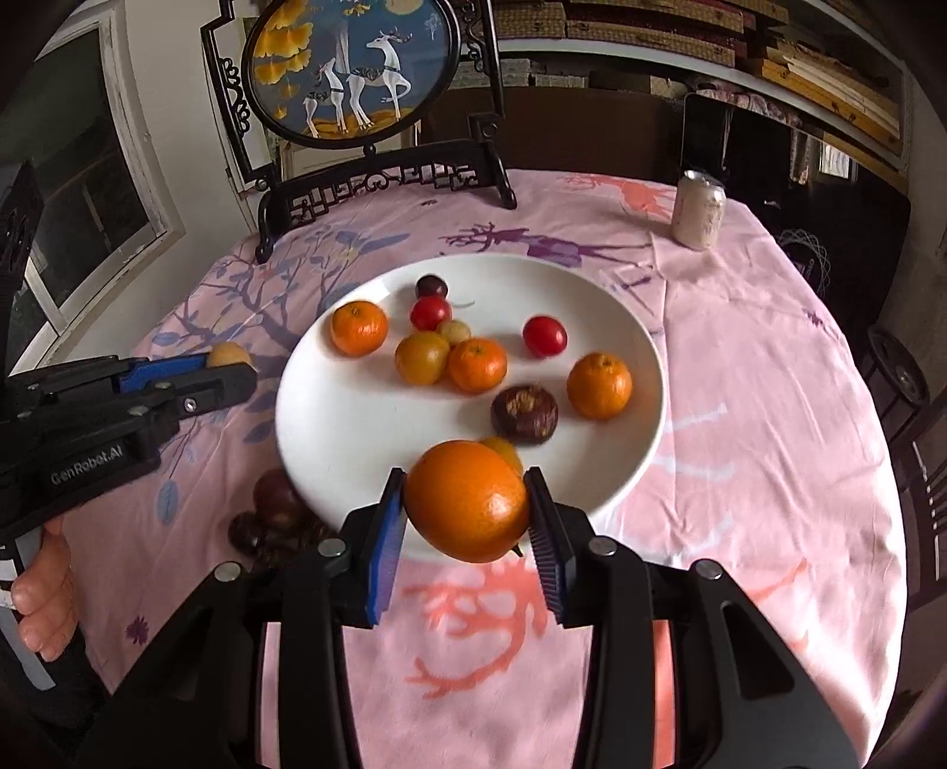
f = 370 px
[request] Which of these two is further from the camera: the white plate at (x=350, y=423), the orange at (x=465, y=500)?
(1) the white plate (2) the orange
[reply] (1) the white plate
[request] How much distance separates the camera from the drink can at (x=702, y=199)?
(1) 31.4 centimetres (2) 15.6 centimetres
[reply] (1) 31.4 centimetres
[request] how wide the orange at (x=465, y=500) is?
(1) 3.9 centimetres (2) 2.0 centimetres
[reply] (1) 3.9 centimetres
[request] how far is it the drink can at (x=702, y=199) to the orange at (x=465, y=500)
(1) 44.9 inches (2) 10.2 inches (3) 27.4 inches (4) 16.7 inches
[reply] (4) 16.7 inches
